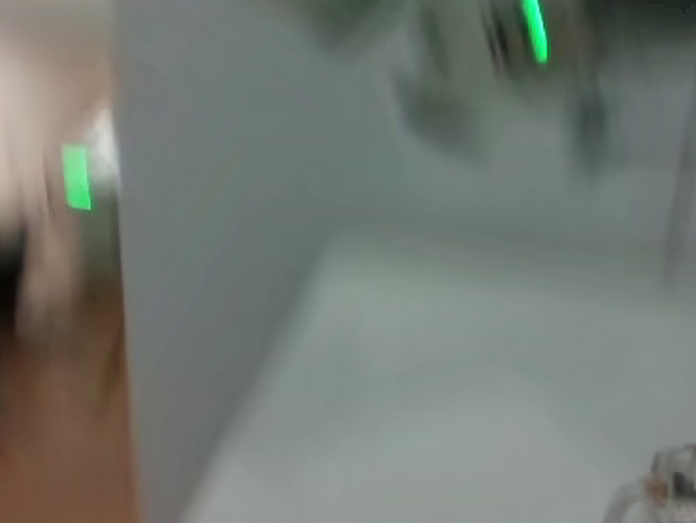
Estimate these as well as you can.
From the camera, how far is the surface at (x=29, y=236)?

The surface at (x=29, y=236) sits about 2204 mm away.

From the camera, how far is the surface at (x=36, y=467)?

The surface at (x=36, y=467) sits about 1678 mm away.

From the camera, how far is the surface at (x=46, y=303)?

The surface at (x=46, y=303) sits about 2039 mm away.

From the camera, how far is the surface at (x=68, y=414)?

The surface at (x=68, y=414) sits about 1785 mm away.

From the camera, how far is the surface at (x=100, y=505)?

The surface at (x=100, y=505) sits about 1609 mm away.

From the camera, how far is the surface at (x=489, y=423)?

The surface at (x=489, y=423) sits about 528 mm away.

